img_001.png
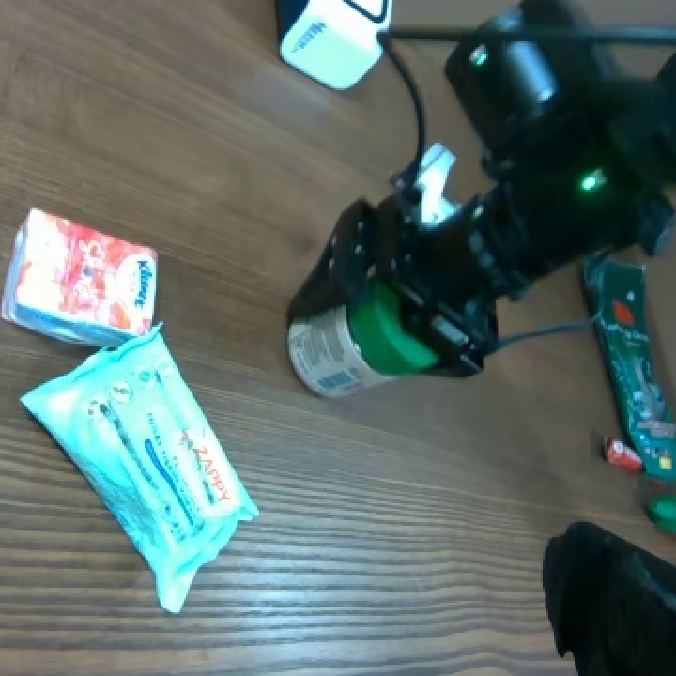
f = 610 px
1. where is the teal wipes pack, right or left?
Left.
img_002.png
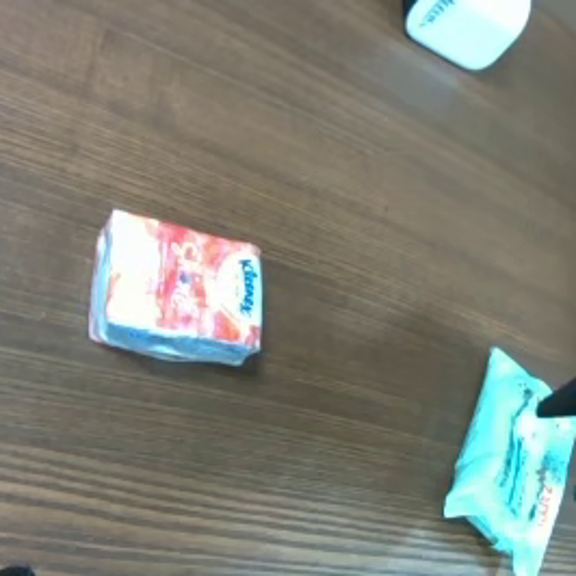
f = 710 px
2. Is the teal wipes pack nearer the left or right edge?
Right.
